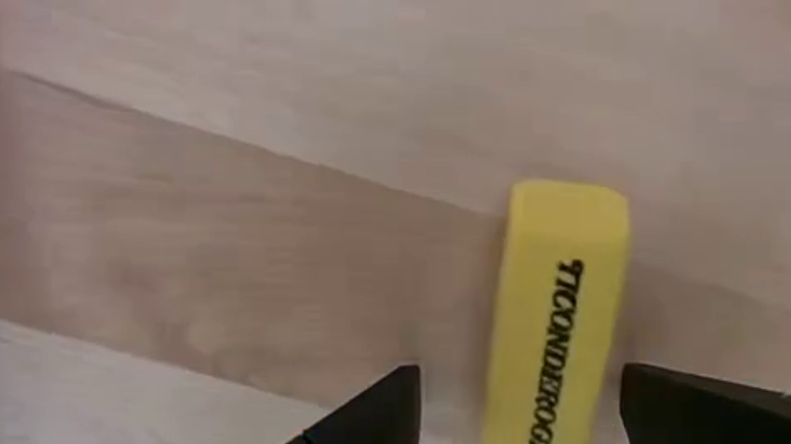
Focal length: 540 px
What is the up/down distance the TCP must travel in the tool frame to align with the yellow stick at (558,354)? Should be 1.2 centimeters up.
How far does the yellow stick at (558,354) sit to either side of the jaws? Close to 0.4 centimeters right.
